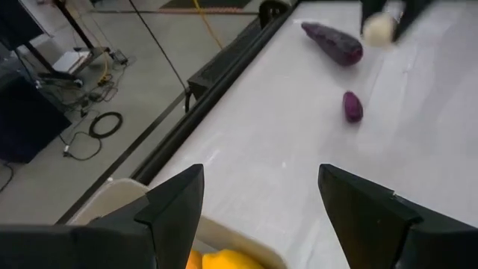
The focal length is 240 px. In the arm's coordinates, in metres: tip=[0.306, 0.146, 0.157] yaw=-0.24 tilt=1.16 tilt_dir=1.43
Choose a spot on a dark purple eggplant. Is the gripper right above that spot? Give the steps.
Dark purple eggplant: at (339, 44)
Spot straight below the gripper: (281, 247)
Offset right in the picture ≈ 0.129 m
Offset up in the picture ≈ 0.320 m
Picture right, in the arm's axes = (cos(yaw), sin(yaw)) = (cos(-0.24), sin(-0.24)) = (0.971, -0.238)
Picture up, in the arm's axes = (-sin(yaw), cos(yaw)) = (0.238, 0.971)
Move = offset right × picture right + offset up × picture up = 0.129 × (0.971, -0.238) + 0.320 × (0.238, 0.971) = (0.201, 0.280) m
Target = tip + move = (0.306, 0.146) + (0.201, 0.280) = (0.507, 0.426) m
Distance to move = √(0.201² + 0.280²) = 0.345 m
Lined up (within 0.02 m)? 0.345 ≥ 0.02, so no
